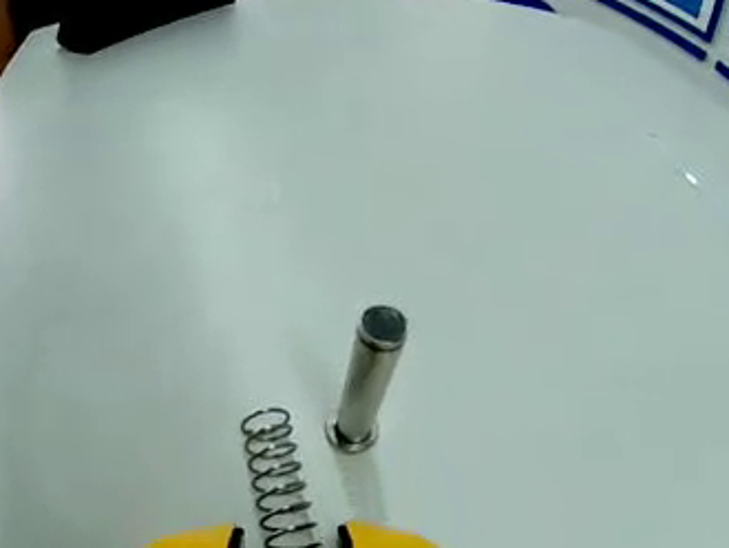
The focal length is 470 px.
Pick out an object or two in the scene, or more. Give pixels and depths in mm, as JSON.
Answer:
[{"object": "spring", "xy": [281, 493], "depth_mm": 124}, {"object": "white worktop", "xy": [573, 204], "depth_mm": 262}]

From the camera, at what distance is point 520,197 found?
0.839ft

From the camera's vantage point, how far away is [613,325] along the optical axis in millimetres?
196

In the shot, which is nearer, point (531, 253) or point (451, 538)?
point (451, 538)

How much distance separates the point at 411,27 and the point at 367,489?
498mm

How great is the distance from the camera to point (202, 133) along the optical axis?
262 millimetres

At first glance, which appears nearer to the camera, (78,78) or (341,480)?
(341,480)

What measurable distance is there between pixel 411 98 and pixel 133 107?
201 millimetres

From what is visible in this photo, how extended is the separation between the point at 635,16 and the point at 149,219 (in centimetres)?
248.6

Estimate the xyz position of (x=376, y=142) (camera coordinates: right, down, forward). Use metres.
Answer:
(0.009, -0.079, 0.274)

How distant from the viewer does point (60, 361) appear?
143 mm

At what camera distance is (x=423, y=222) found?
22.5 cm

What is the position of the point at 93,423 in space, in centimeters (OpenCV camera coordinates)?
(-8.8, 4.9, 12.9)

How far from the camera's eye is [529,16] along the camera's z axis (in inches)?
27.05

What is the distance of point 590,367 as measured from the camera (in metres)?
0.177

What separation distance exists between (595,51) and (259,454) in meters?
0.739

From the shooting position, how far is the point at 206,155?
0.244 metres

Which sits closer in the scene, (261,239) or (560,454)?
(560,454)
